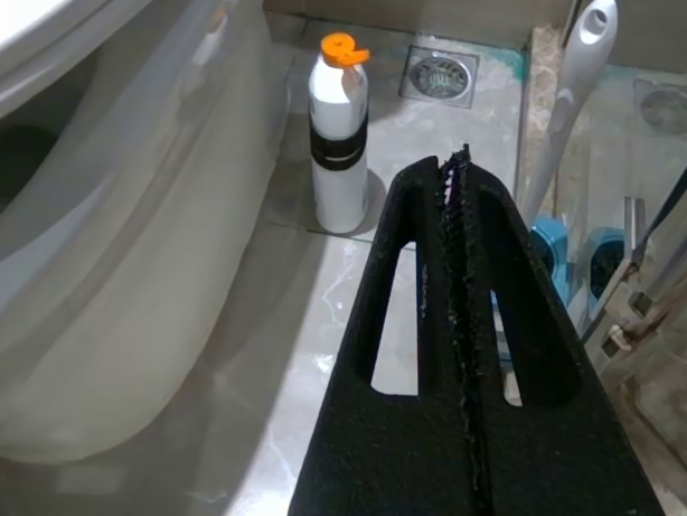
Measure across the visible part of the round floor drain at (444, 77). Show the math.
True span ≈ 7.8 cm
Edges: (410, 77), (469, 77)
Span in the image = 469 − 410 = 59 px
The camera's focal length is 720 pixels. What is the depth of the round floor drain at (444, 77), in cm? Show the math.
Depth = focal length × true span ÷ span in the image = 720 × 7.8 ÷ 59 = 95.2 cm
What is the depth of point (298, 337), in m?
0.75
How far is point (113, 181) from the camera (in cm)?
39.4
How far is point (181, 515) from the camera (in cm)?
66.1
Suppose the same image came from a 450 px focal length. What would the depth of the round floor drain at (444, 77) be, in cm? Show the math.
Depth = focal length × true span ÷ span in the image = 450 × 7.8 ÷ 59 = 59.5 cm
